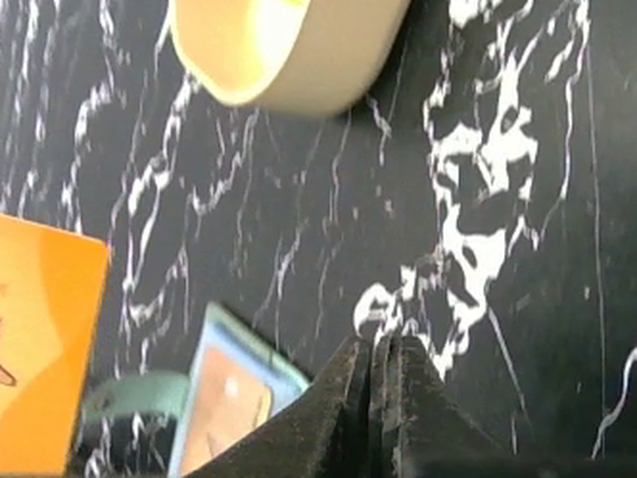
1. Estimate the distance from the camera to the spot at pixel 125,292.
The depth of the spot at pixel 125,292 is 0.438 m.
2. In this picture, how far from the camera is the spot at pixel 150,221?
In camera coordinates, the spot at pixel 150,221 has a depth of 0.419 m.
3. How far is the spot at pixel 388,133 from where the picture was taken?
Looking through the camera, the spot at pixel 388,133 is about 0.266 m away.
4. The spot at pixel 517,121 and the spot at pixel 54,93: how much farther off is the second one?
Relative to the spot at pixel 517,121, the spot at pixel 54,93 is further back by 0.347 m.
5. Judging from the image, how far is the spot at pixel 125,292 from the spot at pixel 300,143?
The spot at pixel 300,143 lies at a distance from the spot at pixel 125,292 of about 0.177 m.
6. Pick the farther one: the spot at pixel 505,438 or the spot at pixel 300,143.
Between the spot at pixel 300,143 and the spot at pixel 505,438, the one that lies farther from the camera is the spot at pixel 300,143.
